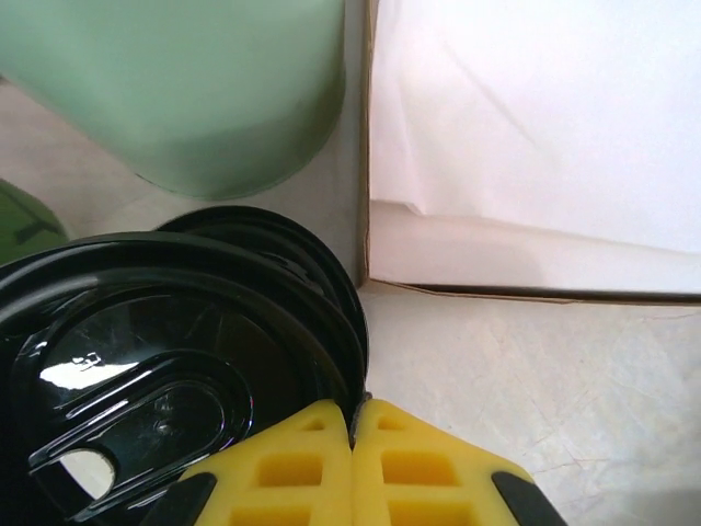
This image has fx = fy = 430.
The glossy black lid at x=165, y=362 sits 0.096 m from the camera.
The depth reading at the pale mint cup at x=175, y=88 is 0.094 m.
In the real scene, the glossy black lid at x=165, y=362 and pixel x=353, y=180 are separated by 0.107 m, point to point.
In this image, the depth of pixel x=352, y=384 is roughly 0.097 m.
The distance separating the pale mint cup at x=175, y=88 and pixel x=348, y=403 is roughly 0.080 m.
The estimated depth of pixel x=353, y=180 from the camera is 0.176 m.
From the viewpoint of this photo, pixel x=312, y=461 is 0.068 m away.
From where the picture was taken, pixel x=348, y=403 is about 0.096 m away.
